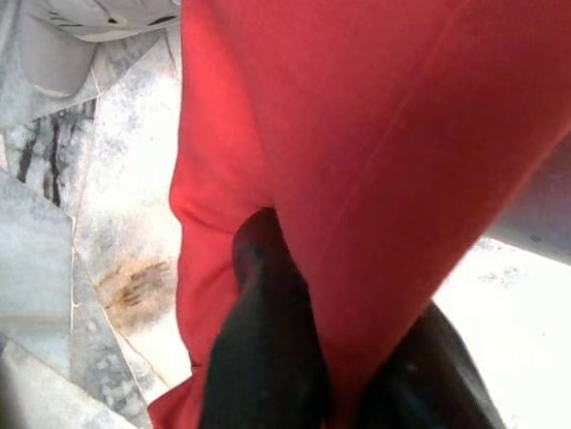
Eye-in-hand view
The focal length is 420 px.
Depth to the spot at pixel <158, 317>, please.
=> approx. 29 inches
depth of the spot at pixel <81, 273>
=> approx. 29 inches
From the camera, how far is the spot at pixel <136, 250>?
=> approx. 28 inches
From the spot at pixel <4, 347>, how far is the spot at pixel <213, 288>?
=> approx. 35 inches
Work out how far the spot at pixel <213, 288> is from the camera's viewpoint.
=> approx. 5 inches
What is the distance between the camera and the spot at pixel <149, 228>?
=> approx. 28 inches
From where the camera stands, is the spot at pixel <565, 329> or the spot at pixel <4, 347> closer?
=> the spot at pixel <565, 329>
